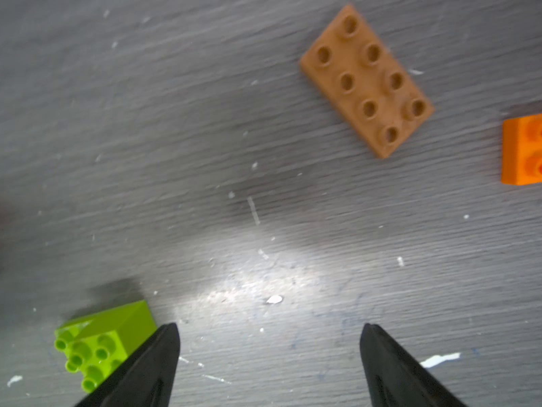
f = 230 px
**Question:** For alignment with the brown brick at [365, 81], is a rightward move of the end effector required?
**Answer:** Yes

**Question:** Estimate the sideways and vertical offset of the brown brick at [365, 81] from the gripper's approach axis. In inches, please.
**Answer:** right: 1.6, up: 3.5

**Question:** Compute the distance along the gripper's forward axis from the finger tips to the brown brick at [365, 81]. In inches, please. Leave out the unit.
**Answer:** 2.3

